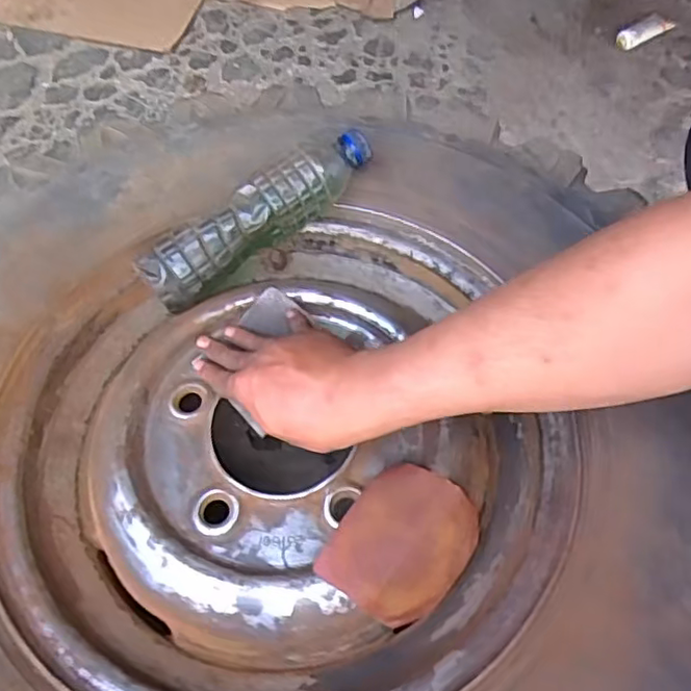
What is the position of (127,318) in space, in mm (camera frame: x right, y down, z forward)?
(-196, -24, 577)

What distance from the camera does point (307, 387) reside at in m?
0.432

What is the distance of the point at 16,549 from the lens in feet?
1.447

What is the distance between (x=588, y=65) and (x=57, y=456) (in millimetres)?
936

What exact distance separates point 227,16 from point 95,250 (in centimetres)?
61.5

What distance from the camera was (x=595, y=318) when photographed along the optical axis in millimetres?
318

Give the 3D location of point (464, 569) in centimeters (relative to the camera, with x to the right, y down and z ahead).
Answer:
(8.7, 16.4, 47.1)

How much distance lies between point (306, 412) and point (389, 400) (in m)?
0.065

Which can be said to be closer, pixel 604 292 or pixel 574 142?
pixel 604 292

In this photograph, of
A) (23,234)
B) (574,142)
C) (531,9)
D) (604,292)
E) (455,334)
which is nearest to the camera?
(604,292)

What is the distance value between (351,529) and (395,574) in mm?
43

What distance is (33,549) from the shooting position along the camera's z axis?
452 mm

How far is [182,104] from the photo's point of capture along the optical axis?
65.3cm

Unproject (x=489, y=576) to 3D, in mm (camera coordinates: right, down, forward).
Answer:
(104, 167, 465)

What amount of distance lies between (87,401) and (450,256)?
340mm

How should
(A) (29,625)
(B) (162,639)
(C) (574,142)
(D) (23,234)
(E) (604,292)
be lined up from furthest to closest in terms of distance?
1. (C) (574,142)
2. (D) (23,234)
3. (B) (162,639)
4. (A) (29,625)
5. (E) (604,292)

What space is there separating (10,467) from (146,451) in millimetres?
96

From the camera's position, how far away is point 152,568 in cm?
44.0

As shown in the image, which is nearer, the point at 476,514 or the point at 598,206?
the point at 476,514

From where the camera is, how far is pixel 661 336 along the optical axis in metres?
0.308

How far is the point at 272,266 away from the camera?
0.616 m

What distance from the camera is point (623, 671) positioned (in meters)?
0.365

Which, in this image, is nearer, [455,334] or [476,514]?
[455,334]
